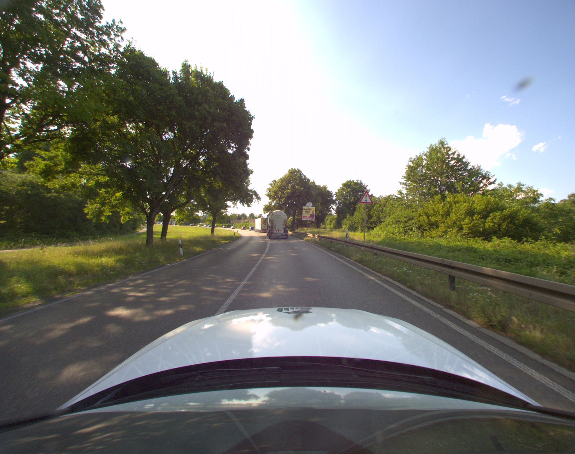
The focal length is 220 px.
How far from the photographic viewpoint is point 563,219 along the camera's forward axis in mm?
25585

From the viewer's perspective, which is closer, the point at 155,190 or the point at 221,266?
the point at 221,266

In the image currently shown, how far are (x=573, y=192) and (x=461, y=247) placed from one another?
5554 centimetres

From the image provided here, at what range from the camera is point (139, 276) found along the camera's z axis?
7453 mm

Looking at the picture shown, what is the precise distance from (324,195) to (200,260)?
2529 inches

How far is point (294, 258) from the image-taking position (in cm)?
1042

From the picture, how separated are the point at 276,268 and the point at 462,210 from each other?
15855mm

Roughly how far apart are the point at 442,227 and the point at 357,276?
13.6 metres

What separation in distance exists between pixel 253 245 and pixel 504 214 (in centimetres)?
1809

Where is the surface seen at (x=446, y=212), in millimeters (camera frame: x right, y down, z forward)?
(12346, -1029, 17124)

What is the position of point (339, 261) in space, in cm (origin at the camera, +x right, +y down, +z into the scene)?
(210, 155, 940)

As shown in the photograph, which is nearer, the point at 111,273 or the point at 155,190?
the point at 111,273

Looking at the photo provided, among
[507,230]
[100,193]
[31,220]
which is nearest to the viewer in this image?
[100,193]

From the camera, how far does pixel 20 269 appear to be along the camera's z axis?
794cm

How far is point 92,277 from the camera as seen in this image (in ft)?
24.3

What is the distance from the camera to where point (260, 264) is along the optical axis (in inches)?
355

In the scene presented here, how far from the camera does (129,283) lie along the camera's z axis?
6430 mm

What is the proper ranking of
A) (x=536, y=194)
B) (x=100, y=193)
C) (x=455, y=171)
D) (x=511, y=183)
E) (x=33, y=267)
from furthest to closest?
(x=511, y=183) > (x=536, y=194) > (x=455, y=171) > (x=100, y=193) > (x=33, y=267)

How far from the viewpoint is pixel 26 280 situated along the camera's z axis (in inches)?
245

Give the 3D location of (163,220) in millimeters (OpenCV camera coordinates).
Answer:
(-14086, -512, 23592)

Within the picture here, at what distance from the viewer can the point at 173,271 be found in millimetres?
8192

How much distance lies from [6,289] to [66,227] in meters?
33.9

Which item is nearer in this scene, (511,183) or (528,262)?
(528,262)
